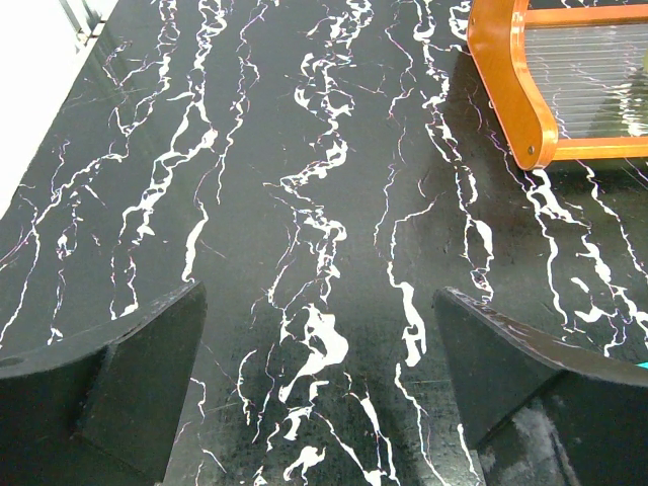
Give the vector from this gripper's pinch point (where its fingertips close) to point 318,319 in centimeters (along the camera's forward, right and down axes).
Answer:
(8.7, -0.2, 2.4)

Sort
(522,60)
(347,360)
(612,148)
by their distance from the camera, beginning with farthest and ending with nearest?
(522,60) > (612,148) > (347,360)

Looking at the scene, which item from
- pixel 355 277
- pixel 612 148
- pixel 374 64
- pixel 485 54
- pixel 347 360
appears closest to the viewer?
pixel 347 360

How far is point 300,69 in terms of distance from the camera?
366mm

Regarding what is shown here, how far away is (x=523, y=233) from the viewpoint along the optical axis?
0.265 meters

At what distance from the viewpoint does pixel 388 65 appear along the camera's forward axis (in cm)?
36.6

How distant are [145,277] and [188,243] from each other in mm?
35

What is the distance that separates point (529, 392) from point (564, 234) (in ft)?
0.715

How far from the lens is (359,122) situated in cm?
32.6

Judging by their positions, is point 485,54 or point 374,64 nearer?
point 485,54

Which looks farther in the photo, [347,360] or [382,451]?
[347,360]

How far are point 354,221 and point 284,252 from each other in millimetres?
54

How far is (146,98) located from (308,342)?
26.9 cm

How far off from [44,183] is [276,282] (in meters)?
0.205

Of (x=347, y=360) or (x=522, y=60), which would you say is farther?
(x=522, y=60)

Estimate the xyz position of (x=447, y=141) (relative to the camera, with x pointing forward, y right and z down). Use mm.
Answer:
(312, 96, -83)

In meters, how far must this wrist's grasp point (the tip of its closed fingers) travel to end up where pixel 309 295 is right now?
0.096

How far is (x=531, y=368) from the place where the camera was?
0.083 metres

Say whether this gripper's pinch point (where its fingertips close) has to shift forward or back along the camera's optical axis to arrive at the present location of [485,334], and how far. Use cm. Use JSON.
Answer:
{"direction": "back", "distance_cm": 4.3}

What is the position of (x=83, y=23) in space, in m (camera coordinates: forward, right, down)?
(0.448, -0.277, -0.255)

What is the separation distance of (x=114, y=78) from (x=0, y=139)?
108 mm

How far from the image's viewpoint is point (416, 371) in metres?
0.219

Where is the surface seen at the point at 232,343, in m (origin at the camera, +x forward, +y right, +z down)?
(0.230, -0.054, 0.057)

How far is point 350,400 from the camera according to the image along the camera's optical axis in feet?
0.693

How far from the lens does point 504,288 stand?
0.244 meters

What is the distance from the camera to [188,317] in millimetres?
131

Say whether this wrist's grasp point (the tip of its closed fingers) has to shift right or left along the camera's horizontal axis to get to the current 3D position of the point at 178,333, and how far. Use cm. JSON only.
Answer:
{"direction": "left", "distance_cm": 4.3}
